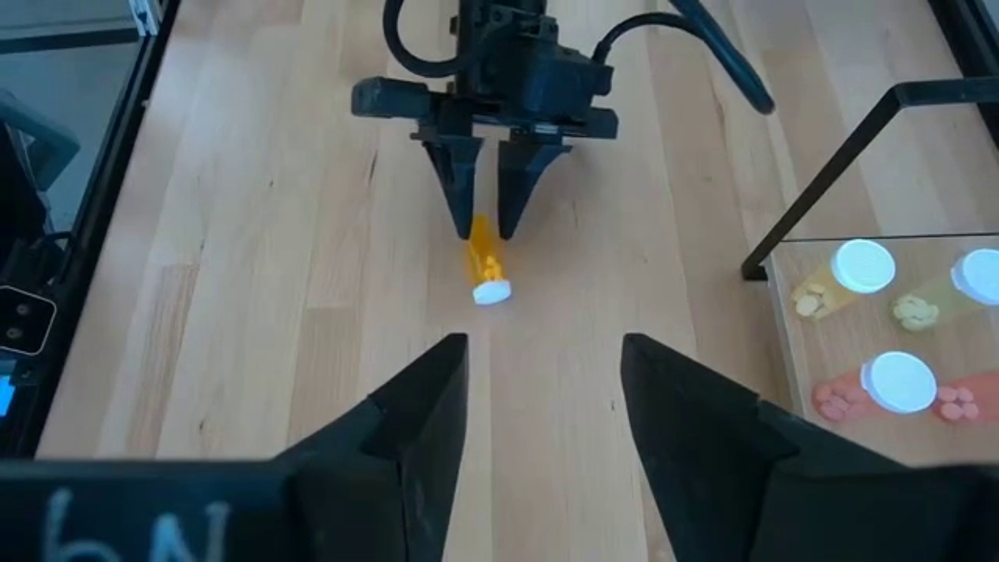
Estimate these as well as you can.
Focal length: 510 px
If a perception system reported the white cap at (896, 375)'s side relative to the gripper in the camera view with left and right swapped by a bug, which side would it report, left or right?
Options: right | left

left

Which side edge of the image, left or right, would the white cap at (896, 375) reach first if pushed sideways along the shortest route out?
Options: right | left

right

